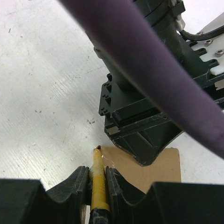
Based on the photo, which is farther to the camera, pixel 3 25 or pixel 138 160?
pixel 3 25

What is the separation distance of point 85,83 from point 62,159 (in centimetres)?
12.1

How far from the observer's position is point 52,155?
26.0cm

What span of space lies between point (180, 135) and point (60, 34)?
0.246 meters

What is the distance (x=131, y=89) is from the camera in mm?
144

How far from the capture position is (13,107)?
0.267 metres

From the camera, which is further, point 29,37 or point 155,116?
point 29,37

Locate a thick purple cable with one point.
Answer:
(153, 70)

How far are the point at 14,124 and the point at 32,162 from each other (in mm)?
64

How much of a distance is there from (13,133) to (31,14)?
7.99 inches

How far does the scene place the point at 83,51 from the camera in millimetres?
296

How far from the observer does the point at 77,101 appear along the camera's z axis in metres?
0.279

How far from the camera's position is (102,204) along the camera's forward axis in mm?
98

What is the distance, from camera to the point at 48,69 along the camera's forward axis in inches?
11.17

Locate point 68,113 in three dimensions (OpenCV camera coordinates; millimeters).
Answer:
(-66, 2, 274)

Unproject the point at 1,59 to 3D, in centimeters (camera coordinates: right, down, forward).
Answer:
(-17.6, -8.4, 27.7)

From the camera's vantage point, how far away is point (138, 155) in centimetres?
19.6
